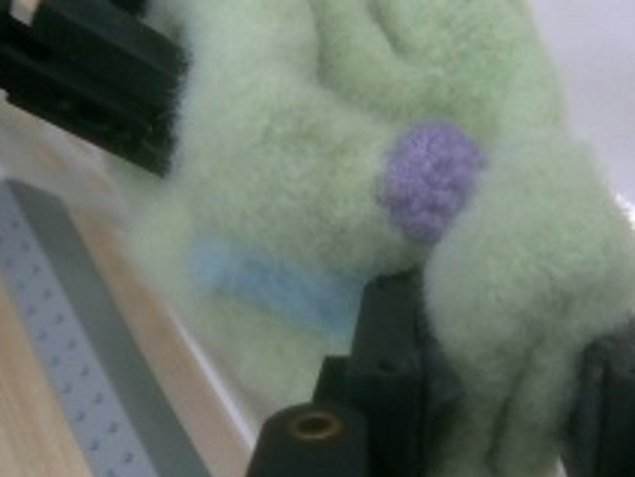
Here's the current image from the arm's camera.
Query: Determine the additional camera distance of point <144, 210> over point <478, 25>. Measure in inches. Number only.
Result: 1.6
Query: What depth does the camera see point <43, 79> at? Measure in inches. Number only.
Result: 4.4
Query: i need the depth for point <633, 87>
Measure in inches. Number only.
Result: 7.0
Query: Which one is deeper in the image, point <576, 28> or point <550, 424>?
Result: point <576, 28>
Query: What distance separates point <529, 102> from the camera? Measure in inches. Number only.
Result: 3.4
